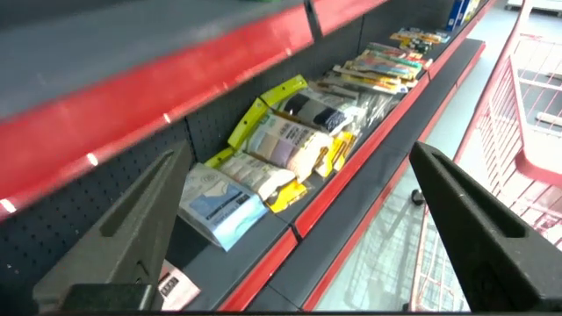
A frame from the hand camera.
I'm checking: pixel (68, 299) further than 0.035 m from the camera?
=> Yes
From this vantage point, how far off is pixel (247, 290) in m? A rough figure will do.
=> Around 0.51 m
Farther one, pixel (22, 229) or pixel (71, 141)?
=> Pixel (22, 229)
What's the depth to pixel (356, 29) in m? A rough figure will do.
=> Around 1.09 m
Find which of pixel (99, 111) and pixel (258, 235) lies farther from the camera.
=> Pixel (258, 235)
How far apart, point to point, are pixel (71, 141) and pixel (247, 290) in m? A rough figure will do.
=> Around 0.42 m
